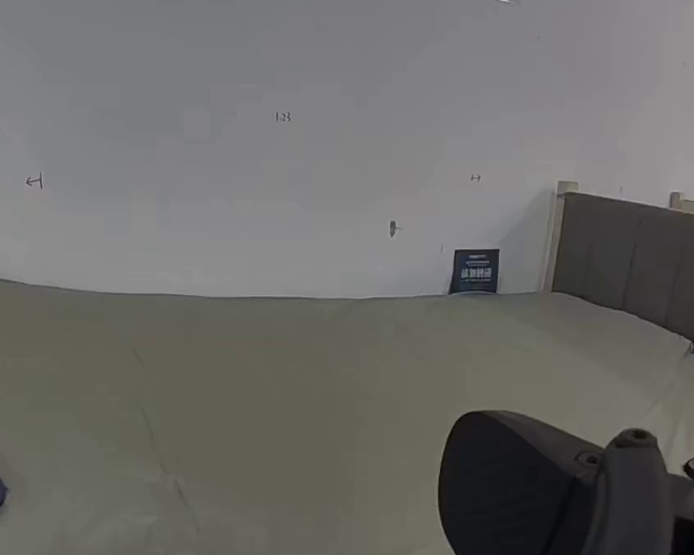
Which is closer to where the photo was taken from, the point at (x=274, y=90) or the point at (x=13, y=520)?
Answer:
The point at (x=13, y=520).
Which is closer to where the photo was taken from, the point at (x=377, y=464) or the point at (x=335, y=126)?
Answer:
The point at (x=377, y=464).
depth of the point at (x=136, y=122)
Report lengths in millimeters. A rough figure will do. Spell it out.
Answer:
One thousand seventeen millimetres.
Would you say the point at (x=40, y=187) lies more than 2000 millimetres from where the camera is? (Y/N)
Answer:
N.
